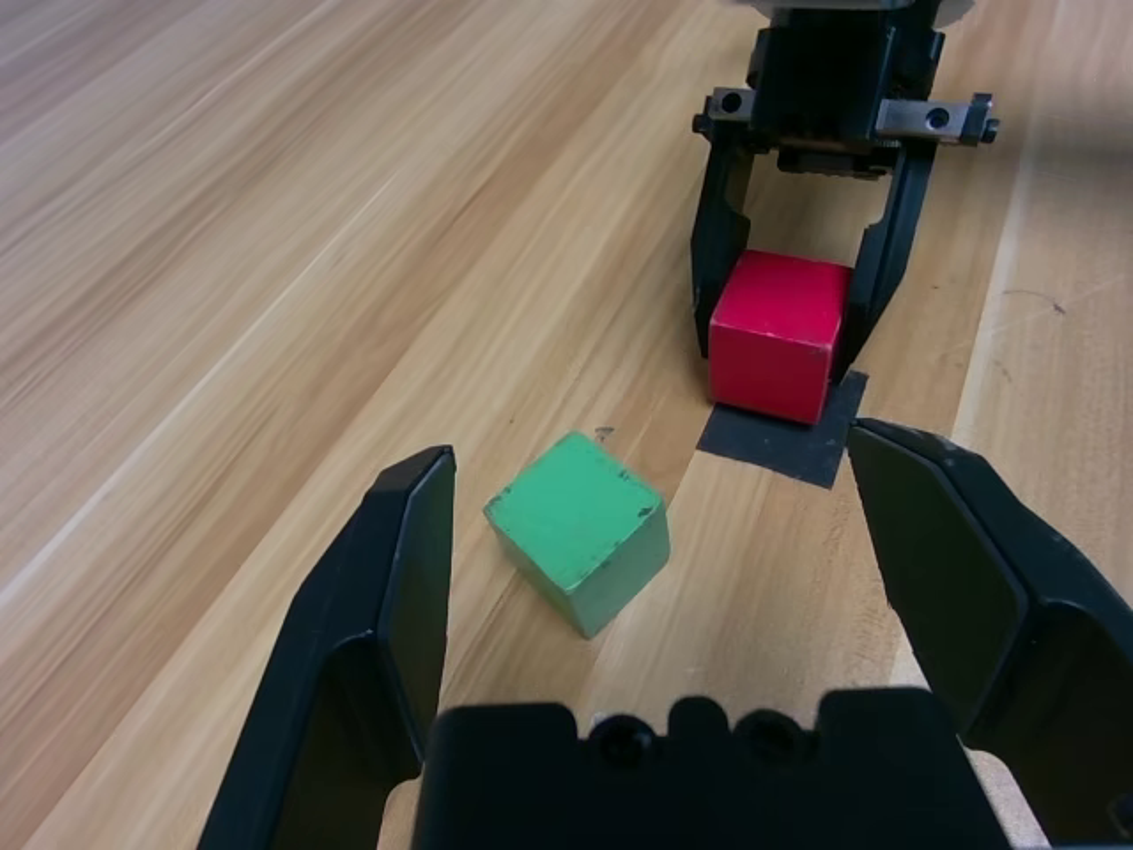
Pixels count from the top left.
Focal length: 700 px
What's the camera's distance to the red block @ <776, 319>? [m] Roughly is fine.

around 0.23m

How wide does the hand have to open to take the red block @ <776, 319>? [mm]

around 39mm

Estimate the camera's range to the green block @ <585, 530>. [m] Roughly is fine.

around 0.20m

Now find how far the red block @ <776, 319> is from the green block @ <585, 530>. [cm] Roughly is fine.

around 9cm

